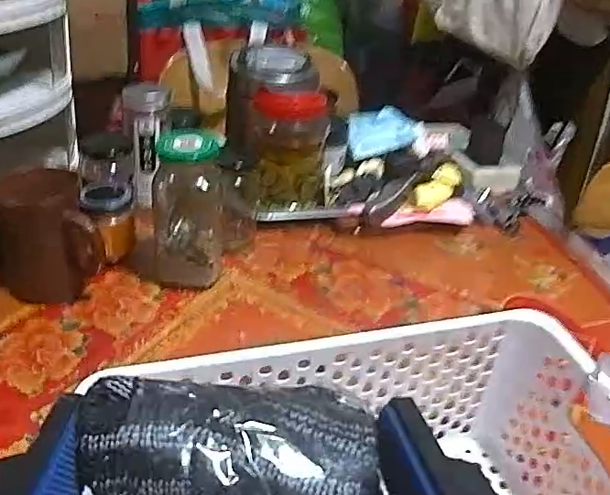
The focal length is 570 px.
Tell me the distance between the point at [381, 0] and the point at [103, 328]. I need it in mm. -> I'd say 974 mm.
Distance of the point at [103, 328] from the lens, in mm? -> Somewhere near 484 mm.
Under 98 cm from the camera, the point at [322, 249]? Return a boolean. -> true
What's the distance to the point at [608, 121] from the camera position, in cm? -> Roughly 204.6 cm from the viewpoint.
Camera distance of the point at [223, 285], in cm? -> Depth: 56.3 cm.
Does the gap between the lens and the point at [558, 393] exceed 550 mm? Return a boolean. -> false
